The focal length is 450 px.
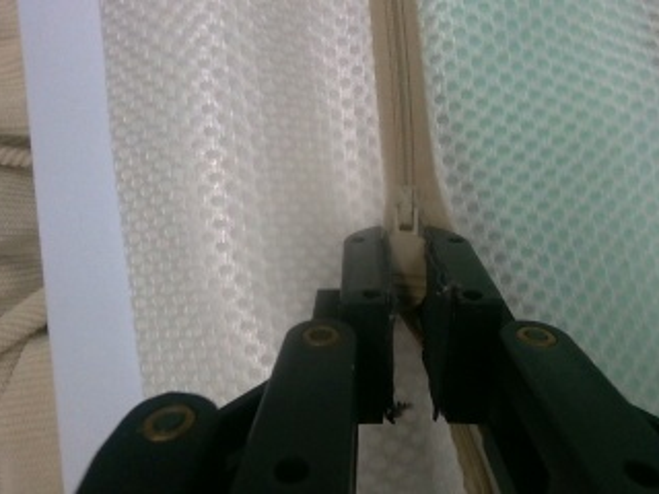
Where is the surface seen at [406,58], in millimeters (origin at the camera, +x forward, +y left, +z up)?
(104, -18, 44)

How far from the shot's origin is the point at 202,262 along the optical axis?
4.90 inches

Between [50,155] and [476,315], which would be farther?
[50,155]

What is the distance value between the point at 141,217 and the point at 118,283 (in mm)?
21

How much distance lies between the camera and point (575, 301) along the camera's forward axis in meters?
0.118

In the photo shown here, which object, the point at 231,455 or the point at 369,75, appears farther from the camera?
the point at 369,75

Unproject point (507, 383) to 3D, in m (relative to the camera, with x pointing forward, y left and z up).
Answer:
(0.065, -0.027, -0.020)

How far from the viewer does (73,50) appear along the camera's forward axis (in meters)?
0.142

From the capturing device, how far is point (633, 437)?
48 millimetres

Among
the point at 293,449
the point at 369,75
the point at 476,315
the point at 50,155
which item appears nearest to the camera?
the point at 293,449

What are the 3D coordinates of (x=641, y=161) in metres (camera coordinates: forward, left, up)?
(0.118, -0.086, 0.024)

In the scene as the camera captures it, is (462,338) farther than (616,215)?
No

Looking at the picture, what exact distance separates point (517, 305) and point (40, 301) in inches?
7.59

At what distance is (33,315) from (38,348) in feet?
0.048

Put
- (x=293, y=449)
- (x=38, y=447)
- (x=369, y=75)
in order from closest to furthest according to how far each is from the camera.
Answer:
(x=293, y=449)
(x=369, y=75)
(x=38, y=447)

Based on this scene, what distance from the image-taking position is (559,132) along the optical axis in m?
0.121

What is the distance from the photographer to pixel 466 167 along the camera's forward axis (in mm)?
108

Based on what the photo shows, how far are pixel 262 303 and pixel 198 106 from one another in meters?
0.058

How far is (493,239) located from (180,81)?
98mm

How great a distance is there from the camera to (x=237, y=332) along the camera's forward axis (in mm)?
122

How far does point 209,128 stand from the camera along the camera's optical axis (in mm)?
125

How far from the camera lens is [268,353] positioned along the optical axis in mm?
116
